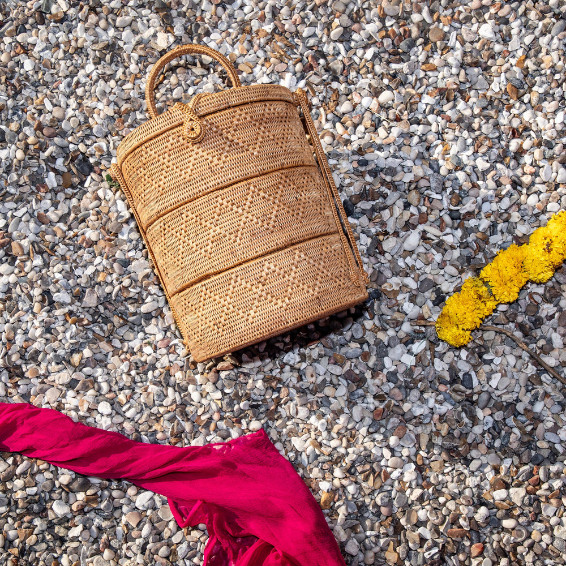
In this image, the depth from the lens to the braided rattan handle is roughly 109.2 centimetres.
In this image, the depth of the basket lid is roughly 99.8 centimetres.
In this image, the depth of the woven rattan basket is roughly 100.5 centimetres.
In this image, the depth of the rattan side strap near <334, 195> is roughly 110.2 centimetres.
